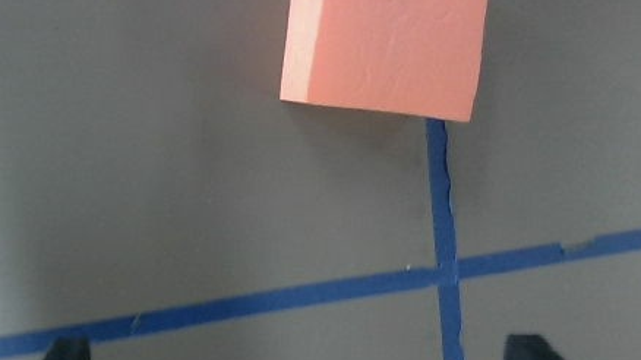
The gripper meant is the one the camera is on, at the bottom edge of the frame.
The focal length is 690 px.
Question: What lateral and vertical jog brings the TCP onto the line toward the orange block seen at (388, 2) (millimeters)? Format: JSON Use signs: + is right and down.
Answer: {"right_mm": 35, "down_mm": -85}

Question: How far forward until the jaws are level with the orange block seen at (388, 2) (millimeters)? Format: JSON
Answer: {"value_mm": 93}

